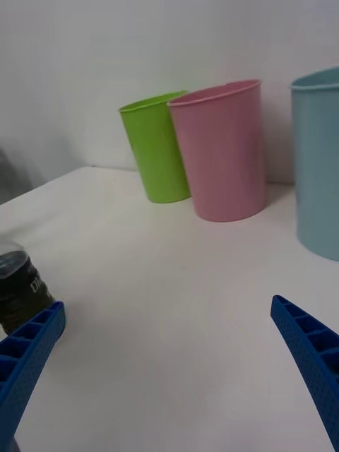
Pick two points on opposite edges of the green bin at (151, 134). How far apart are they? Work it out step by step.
True size ≈ 26.6 cm
Edge pixels: (151, 98), (179, 200)
Size in pixels = sqrt((179 - 151)^2 + (200 - 98)^2) = 106 px
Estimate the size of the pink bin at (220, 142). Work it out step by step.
True size ≈ 26.5 cm
Edge pixels: (213, 87), (244, 217)
Size in pixels = sqrt((244 - 213)^2 + (217 - 87)^2) = 134 px
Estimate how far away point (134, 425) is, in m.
0.254
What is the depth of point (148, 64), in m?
0.686
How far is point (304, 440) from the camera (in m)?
0.215
